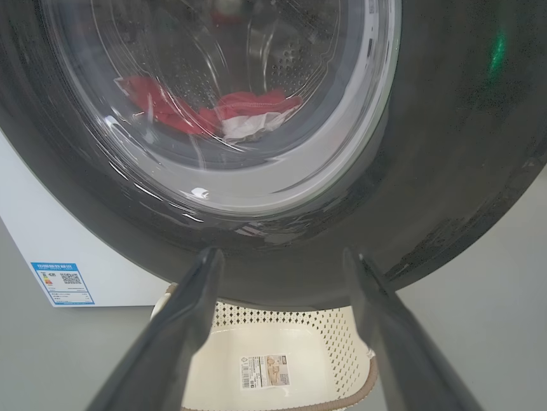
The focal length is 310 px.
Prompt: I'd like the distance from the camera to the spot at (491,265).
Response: Close to 32.4 in.

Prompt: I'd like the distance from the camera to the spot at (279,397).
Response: Close to 18.6 in.

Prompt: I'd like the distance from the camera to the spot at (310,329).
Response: Close to 22.1 in.

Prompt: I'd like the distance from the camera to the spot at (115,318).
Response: Close to 21.7 in.

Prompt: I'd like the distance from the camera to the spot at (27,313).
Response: Close to 21.0 in.

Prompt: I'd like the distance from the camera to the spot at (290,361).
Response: Close to 20.8 in.

